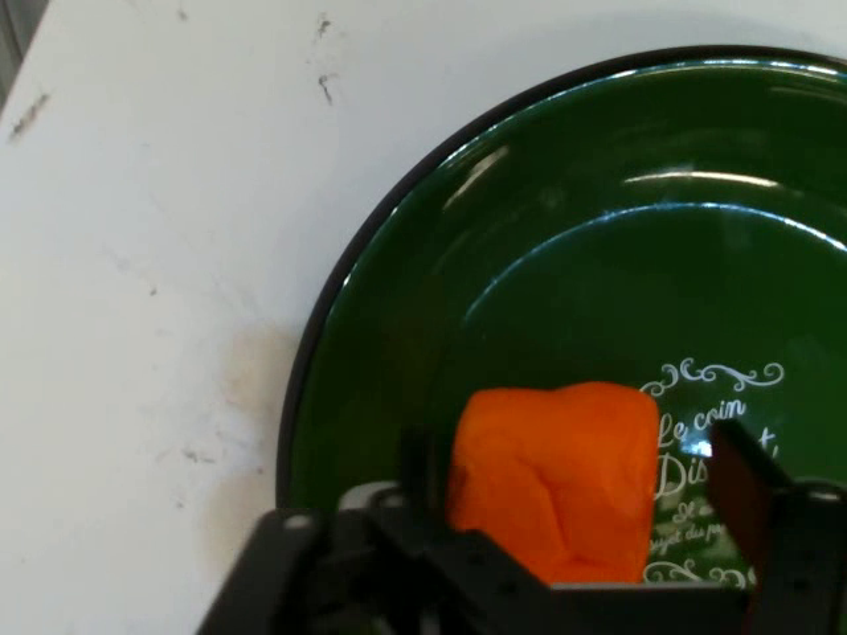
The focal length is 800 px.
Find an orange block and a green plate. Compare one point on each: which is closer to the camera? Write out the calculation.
Orange block: pixel (553, 466), depth ≈ 17.8 cm
Green plate: pixel (633, 225), depth ≈ 23.0 cm
Compare the depths: 17.8 < 23.0
Closer: orange block
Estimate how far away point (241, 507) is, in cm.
24.1
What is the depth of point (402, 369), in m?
0.227
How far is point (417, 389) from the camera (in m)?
0.229
